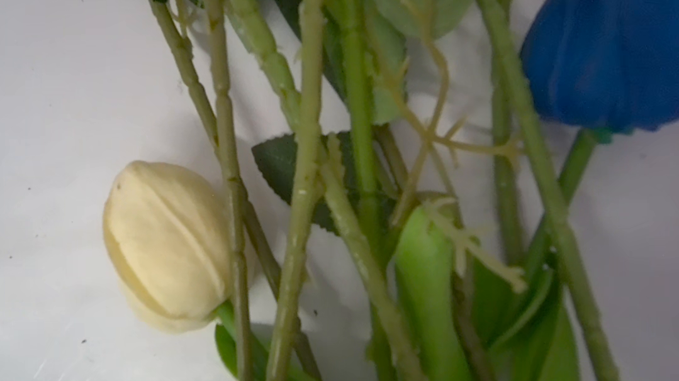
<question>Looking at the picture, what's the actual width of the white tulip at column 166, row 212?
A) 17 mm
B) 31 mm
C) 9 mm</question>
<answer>B</answer>
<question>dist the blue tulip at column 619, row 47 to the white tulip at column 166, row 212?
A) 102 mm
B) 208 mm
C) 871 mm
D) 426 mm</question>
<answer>A</answer>
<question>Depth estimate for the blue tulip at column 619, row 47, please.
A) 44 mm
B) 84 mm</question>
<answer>B</answer>
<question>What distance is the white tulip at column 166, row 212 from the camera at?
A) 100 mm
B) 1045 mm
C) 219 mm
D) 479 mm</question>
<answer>A</answer>
